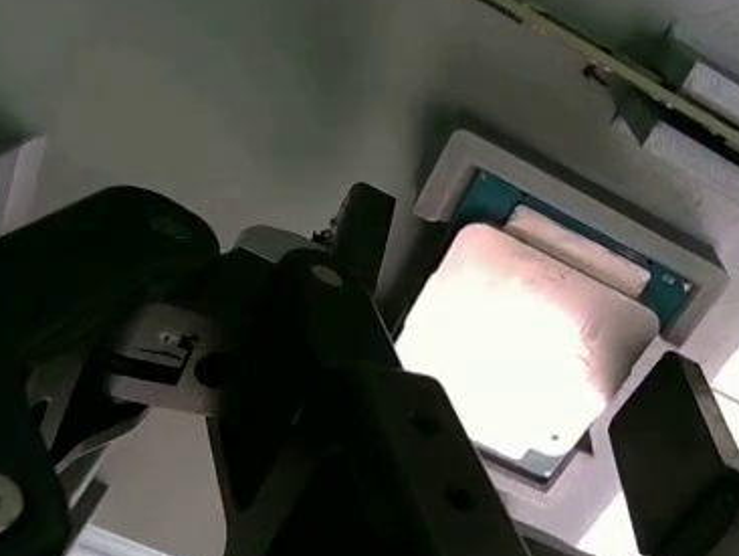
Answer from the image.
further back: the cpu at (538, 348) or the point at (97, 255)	cpu at (538, 348)
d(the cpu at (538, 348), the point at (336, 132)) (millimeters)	55
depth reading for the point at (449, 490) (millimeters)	81
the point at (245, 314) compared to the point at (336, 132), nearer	point at (245, 314)
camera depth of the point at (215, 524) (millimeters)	200
